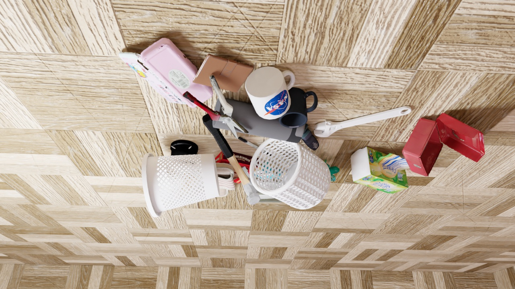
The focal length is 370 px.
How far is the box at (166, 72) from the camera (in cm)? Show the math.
Edge pixels: (119, 53), (212, 95)
Actual span across the view ~ 23.7 cm
Span in pixels = sqrt((212 - 119)**2 + (95 - 53)**2) = 102 px
Distance from the camera = focal length * actual span / span in pixels = 370 * 23.7 / 102 = 86.0 cm
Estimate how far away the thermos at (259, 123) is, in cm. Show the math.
Edge pixels: (212, 121), (300, 138)
Actual span across the view ~ 24.2 cm
Span in pixels = sqrt((300 - 212)**2 + (138 - 121)**2) = 90 px
Distance from the camera = focal length * actual span / span in pixels = 370 * 24.2 / 90 = 99.5 cm
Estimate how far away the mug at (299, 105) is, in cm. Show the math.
Edge pixels: (300, 88), (287, 127)
Actual span across the view ~ 10.3 cm
Span in pixels = sqrt((300 - 287)**2 + (127 - 88)**2) = 41 px
Distance from the camera = focal length * actual span / span in pixels = 370 * 10.3 / 41 = 93.0 cm
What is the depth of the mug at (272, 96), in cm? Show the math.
Edge pixels: (269, 66), (269, 119)
Actual span across the view ~ 12.7 cm
Span in pixels = 119 - 66 = 53 px
Distance from the camera = focal length * actual span / span in pixels = 370 * 12.7 / 53 = 88.7 cm
